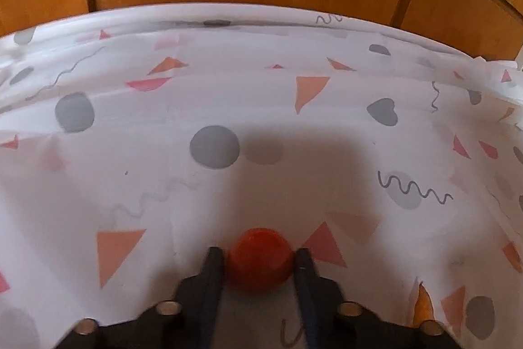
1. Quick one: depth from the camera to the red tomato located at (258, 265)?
roughly 10.5 cm
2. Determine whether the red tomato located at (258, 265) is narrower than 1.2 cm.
no
